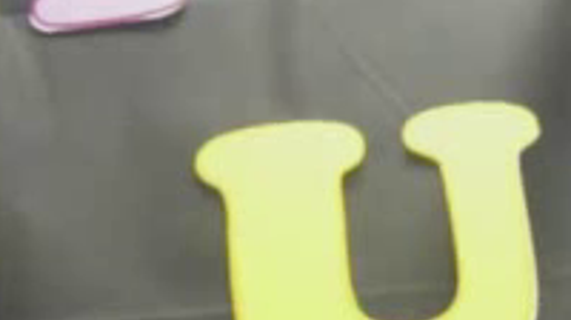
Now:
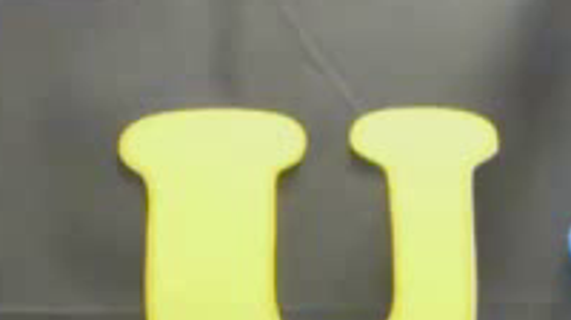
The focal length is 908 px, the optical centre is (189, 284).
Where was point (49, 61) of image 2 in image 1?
[125, 95]
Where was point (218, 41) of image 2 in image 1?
[274, 63]
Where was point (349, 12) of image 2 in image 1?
[390, 26]
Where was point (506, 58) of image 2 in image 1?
[537, 52]
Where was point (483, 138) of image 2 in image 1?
[525, 125]
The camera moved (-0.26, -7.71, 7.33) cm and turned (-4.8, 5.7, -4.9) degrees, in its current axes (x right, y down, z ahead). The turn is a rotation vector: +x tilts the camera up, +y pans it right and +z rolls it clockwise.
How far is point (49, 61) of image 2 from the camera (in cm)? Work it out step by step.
Match in image 1: (125, 95)
Lens distortion: too large to triangulate
Estimated depth ≈ 89.2 cm
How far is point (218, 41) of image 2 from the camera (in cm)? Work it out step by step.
Match in image 1: (274, 63)
Lens distortion: too large to triangulate
Estimated depth ≈ 88.6 cm
